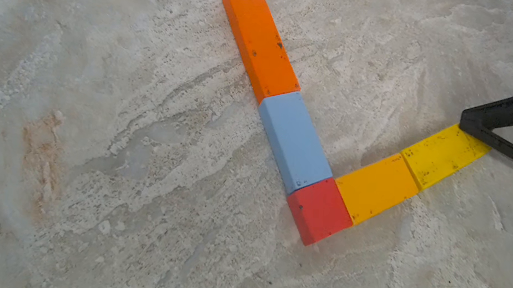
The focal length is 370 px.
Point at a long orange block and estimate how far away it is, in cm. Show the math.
Position in the image: (267, 64)
Edge pixels: (238, 47), (278, 33)
Apparent span = sqrt((278 - 238)^2 + (47 - 33)^2) = 42 px
Actual span: about 3.2 cm
Depth = focal length * actual span / apparent span = 370 * 3.2 / 42 = 28.2 cm
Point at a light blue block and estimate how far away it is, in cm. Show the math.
Position in the image: (285, 117)
Edge pixels: (278, 94), (310, 185)
Apparent span = sqrt((310 - 278)^2 + (185 - 94)^2) = 96 px
Actual span: about 5.9 cm
Depth = focal length * actual span / apparent span = 370 * 5.9 / 96 = 22.7 cm
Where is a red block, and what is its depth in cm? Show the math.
Position in the image: (318, 210)
Edge pixels: (295, 221), (342, 201)
Apparent span = sqrt((342 - 295)^2 + (221 - 201)^2) = 51 px
Actual span: about 3.3 cm
Depth = focal length * actual span / apparent span = 370 * 3.3 / 51 = 23.9 cm
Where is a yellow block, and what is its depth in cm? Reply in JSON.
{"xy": [382, 185], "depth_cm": 25.2}
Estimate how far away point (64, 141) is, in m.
0.21
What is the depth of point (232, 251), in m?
0.21
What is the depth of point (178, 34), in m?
0.26
